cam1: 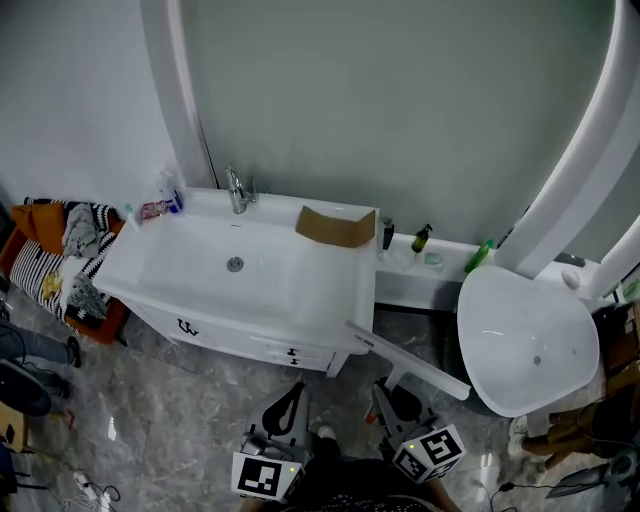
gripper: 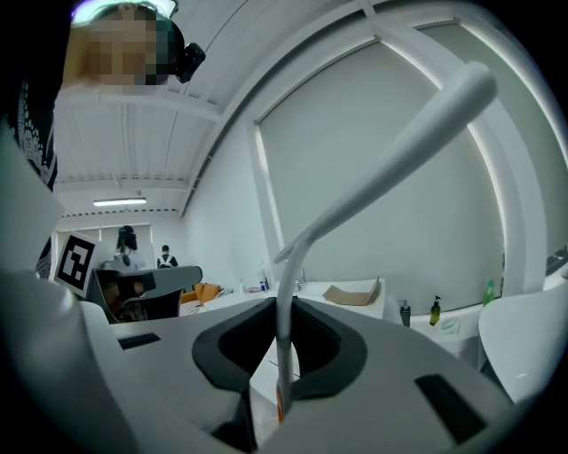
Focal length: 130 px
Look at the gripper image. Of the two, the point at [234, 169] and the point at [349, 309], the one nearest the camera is the point at [349, 309].
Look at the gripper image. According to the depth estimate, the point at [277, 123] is 45 in from the camera.
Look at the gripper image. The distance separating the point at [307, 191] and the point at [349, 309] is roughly 32 in.
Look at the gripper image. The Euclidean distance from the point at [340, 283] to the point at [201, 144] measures 99 in.
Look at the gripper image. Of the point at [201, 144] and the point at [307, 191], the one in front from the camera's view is the point at [307, 191].
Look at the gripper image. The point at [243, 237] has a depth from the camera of 51 in.
